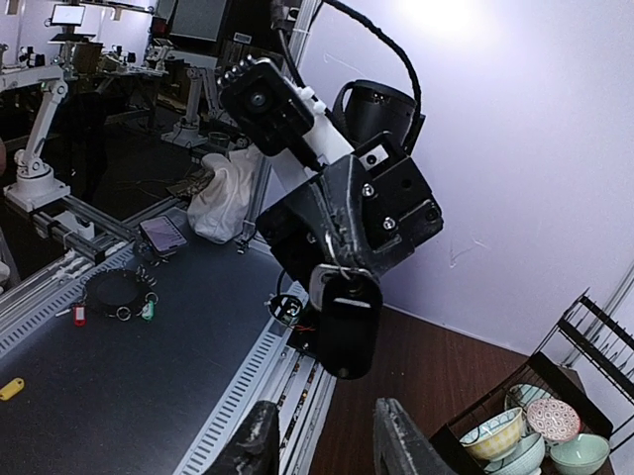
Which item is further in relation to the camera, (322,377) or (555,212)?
(555,212)

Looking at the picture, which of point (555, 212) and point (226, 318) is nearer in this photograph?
point (226, 318)

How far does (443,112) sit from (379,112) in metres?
0.485

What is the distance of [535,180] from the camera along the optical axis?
0.652m

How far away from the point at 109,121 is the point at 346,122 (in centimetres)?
396.5

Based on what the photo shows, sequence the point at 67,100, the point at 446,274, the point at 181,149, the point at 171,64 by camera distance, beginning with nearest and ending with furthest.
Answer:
the point at 446,274 < the point at 181,149 < the point at 67,100 < the point at 171,64

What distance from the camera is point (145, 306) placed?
54.7 centimetres

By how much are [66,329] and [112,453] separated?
0.240m

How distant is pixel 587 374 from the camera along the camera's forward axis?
68.2cm

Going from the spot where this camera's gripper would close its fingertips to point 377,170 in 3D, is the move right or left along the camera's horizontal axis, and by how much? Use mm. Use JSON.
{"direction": "right", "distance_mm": 32}

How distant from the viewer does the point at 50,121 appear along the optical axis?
60.7 cm

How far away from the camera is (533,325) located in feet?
2.559

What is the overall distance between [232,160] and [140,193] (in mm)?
1791

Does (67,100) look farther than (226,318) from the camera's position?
Yes

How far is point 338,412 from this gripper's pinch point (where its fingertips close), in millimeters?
463

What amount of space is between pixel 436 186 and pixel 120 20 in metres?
3.972

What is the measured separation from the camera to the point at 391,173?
19.0 cm

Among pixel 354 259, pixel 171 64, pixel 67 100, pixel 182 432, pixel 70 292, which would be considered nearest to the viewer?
pixel 354 259

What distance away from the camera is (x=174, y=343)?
506 millimetres

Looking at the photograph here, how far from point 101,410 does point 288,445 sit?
27.2 cm

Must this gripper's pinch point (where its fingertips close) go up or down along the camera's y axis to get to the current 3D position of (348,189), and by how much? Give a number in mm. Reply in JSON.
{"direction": "up", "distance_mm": 75}

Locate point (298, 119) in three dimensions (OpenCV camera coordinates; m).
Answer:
(-0.012, -0.062, 0.173)

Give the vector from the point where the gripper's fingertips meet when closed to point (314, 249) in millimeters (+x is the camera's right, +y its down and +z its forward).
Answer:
(-6, -46, 111)

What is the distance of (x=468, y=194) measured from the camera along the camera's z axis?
0.709 meters

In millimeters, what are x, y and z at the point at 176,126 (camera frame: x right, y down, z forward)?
(-592, -446, 1245)

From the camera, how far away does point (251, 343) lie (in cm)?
56.6

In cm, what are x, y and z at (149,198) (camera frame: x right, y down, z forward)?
(-125.6, -26.7, 223.0)
